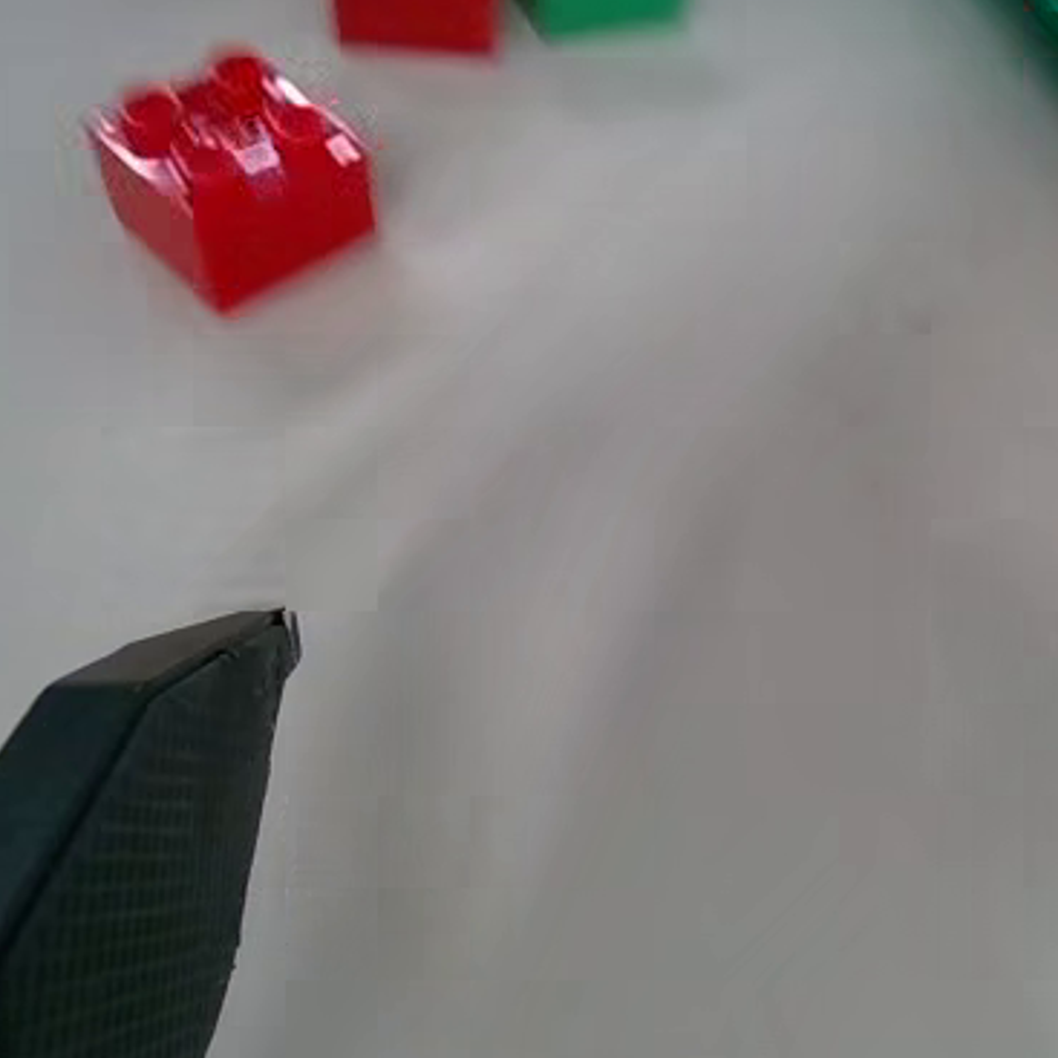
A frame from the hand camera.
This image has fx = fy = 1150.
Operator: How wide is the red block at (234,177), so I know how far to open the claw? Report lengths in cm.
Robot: 3.8 cm.
